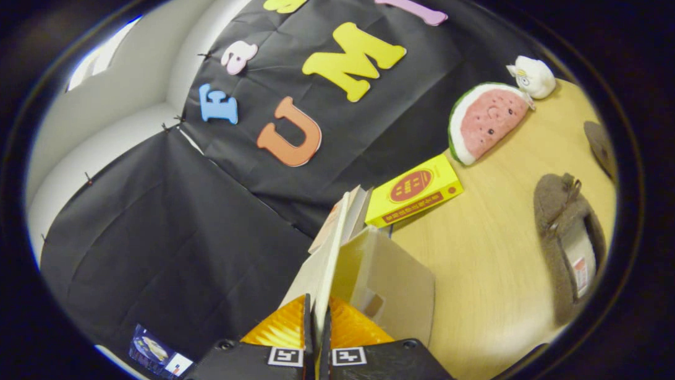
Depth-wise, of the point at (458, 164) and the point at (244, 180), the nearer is the point at (458, 164).
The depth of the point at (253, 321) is 73.4cm.
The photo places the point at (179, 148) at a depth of 96.8cm.
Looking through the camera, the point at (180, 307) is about 55.9cm away.
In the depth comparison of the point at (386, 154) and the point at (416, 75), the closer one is the point at (416, 75).
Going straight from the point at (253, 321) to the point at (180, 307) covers 40.7cm.
